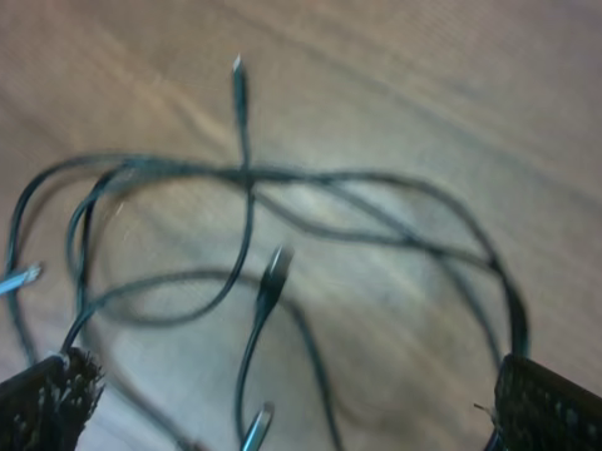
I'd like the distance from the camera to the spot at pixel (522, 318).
25.5 centimetres
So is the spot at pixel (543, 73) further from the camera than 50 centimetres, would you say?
No
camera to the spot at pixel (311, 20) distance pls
26.9 centimetres
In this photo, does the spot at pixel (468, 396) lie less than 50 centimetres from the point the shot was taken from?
Yes
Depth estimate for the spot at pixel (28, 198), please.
26.8 centimetres
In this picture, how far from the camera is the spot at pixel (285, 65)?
26.8 centimetres
